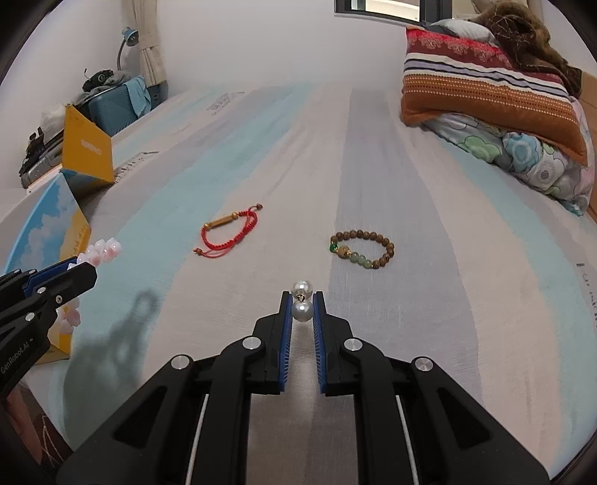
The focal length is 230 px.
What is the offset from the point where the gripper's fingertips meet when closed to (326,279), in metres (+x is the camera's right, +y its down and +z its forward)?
(0.019, -0.003, 0.081)

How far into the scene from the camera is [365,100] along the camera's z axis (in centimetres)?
76.6

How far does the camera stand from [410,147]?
0.49 meters

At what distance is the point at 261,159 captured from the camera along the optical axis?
0.41 metres

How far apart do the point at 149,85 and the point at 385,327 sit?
1.47 m

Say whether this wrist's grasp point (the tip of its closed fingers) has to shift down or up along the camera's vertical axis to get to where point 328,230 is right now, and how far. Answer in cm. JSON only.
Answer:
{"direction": "up", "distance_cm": 5.0}

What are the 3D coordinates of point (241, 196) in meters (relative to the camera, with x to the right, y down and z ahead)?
(-0.089, -0.065, 0.309)

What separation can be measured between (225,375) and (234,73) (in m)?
1.29

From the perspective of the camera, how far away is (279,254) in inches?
9.10

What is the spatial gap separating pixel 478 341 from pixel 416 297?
0.269ft

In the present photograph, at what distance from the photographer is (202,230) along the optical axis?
246mm

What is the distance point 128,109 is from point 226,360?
133.9 centimetres

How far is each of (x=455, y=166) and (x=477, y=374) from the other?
47.2 centimetres

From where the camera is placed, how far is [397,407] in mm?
48

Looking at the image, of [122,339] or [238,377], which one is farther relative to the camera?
[122,339]

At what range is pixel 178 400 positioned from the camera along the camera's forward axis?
4.7cm

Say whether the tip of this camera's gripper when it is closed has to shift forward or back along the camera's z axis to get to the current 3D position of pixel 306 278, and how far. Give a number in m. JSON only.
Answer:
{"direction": "forward", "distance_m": 0.082}

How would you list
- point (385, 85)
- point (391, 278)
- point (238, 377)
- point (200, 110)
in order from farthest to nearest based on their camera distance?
point (385, 85)
point (200, 110)
point (391, 278)
point (238, 377)

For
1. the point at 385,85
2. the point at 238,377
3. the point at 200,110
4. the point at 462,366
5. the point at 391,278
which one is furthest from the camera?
the point at 385,85

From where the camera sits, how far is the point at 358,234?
24.7cm

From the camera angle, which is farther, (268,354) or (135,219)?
(135,219)

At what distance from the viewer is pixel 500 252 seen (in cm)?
23.5

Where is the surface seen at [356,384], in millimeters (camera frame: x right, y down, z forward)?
(17, 47, 65)

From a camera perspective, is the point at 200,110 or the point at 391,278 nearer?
the point at 391,278

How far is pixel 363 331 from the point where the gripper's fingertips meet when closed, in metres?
0.07

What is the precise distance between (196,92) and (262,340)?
51.25 inches

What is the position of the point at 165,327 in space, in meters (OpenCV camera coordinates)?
(-0.126, 0.075, 0.169)
